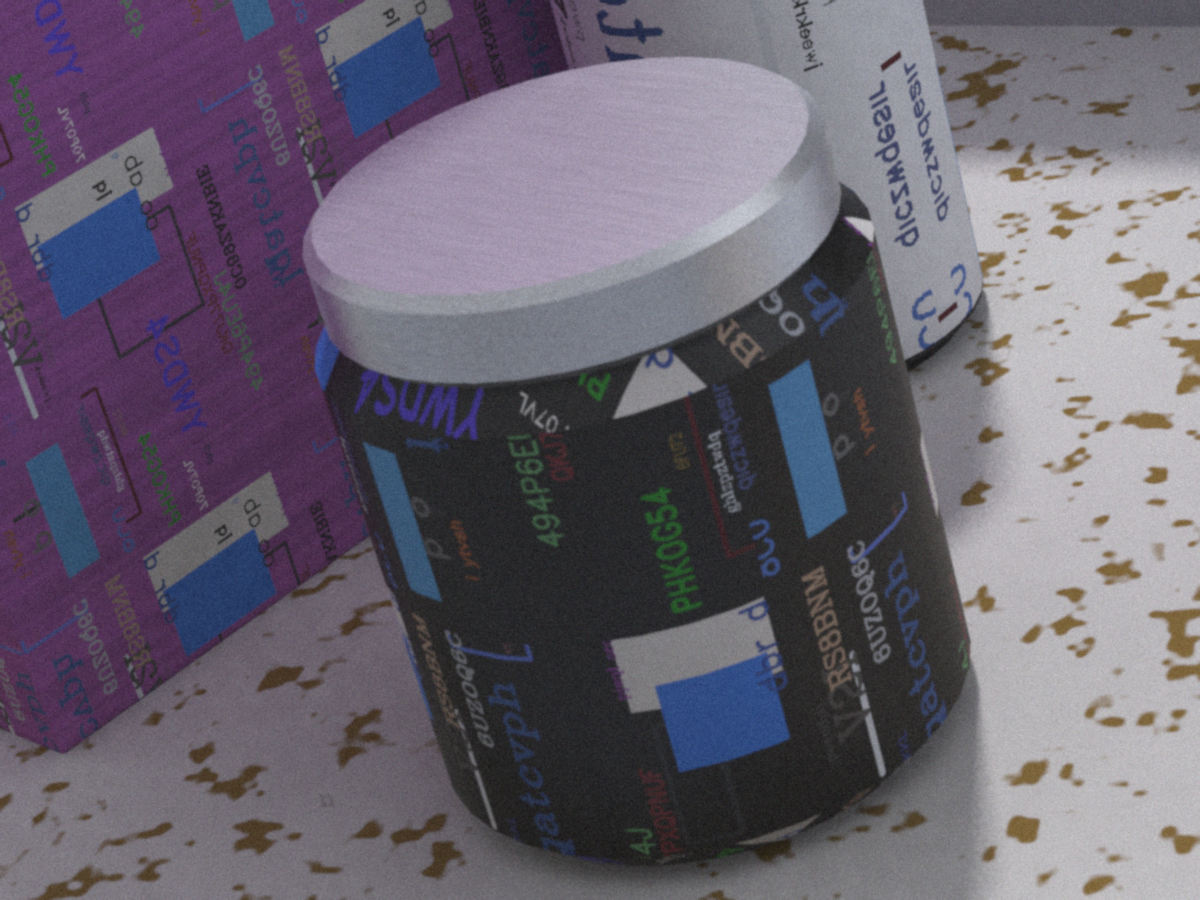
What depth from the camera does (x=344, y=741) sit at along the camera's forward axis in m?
0.56

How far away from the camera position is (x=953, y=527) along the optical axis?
0.58m

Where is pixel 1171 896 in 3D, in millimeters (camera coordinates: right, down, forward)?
(80, 63, 475)

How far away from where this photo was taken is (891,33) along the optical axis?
60.1 centimetres

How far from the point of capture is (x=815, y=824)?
0.51 m

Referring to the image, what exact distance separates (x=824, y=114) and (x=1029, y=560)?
0.09 meters

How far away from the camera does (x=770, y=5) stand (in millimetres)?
586

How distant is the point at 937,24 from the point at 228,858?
310 mm

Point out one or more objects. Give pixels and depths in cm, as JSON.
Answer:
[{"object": "jar", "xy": [639, 459], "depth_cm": 47.0}]

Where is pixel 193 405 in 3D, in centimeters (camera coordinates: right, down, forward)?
(-7.1, -0.8, 59.0)

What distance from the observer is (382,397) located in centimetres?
48.4

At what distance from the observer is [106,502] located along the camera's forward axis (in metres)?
0.58

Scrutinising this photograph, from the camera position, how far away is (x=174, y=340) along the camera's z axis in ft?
1.92

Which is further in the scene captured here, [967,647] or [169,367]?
[169,367]

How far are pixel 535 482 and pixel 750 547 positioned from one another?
33mm

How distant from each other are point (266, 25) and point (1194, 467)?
177 millimetres

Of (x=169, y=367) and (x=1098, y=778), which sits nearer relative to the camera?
(x=1098, y=778)

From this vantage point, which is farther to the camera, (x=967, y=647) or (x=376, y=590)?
(x=376, y=590)
